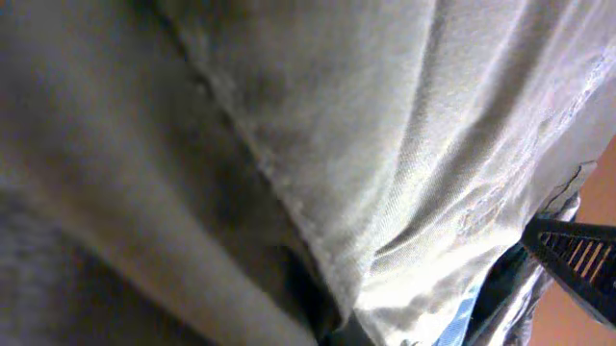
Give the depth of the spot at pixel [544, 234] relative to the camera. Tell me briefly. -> Approximately 22.2 cm.
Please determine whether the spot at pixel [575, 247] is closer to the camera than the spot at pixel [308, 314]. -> No.
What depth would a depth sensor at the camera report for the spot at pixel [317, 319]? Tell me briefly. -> Close to 6.4 cm.
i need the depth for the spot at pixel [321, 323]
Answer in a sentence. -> It's 6.2 cm away.
